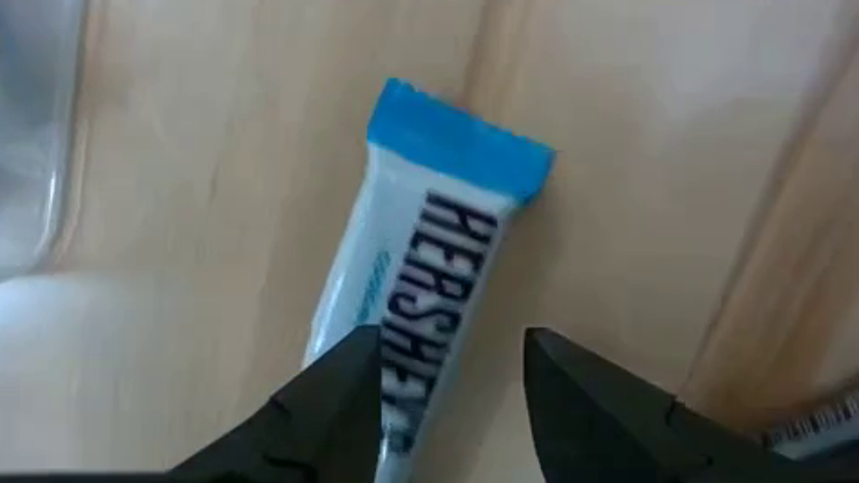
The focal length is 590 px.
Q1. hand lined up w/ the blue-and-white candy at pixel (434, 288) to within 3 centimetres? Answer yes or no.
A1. yes

